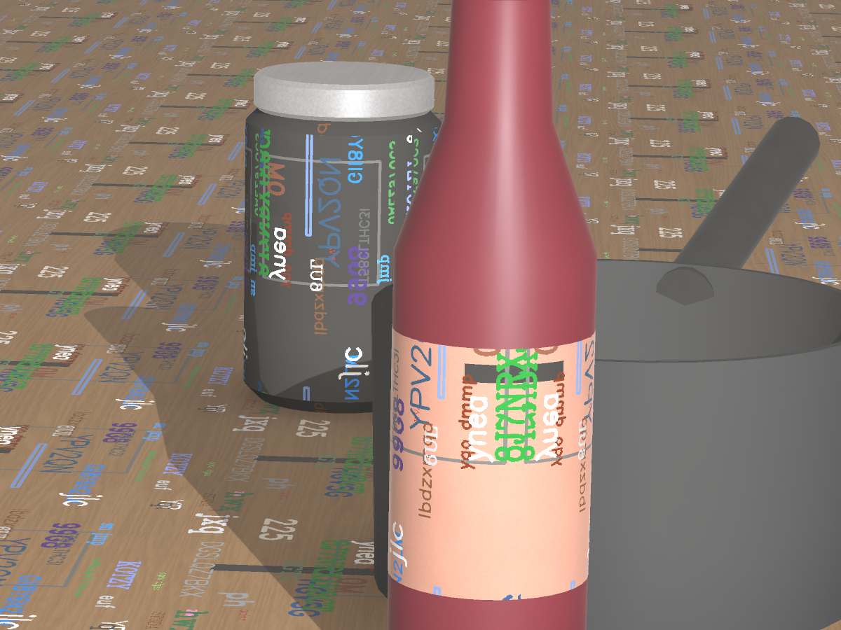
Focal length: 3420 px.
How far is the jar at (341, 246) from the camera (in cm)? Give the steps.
Actual size: about 14.7 cm
Opposite edges: (340, 412), (344, 61)
Size in the image = sqrt((344 - 340)^2 + (412 - 61)^2) = 351 px
Depth = focal length * actual size / size in the image = 3420 * 14.7 / 351 = 143.2 cm
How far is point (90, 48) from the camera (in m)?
2.493
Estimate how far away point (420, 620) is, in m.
1.006
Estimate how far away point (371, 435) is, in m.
1.358
